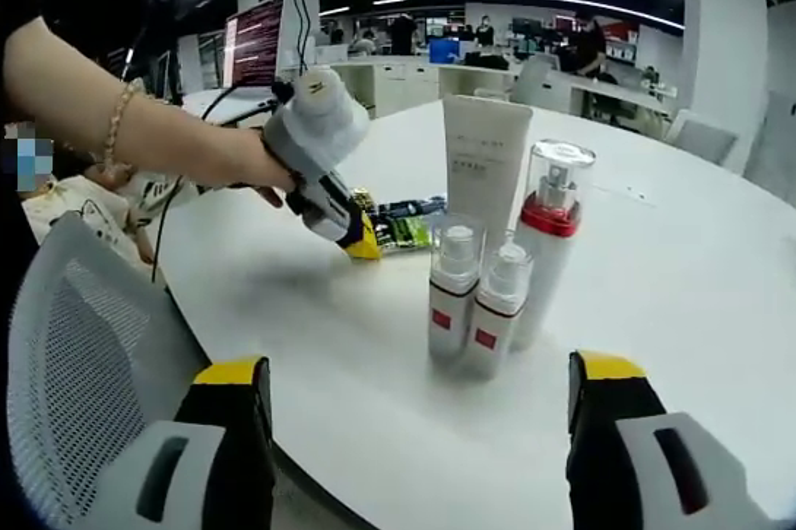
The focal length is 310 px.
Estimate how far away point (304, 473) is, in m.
0.152
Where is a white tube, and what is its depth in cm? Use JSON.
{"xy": [487, 130], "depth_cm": 18.7}
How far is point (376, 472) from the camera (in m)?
0.156
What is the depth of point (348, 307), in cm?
28.8
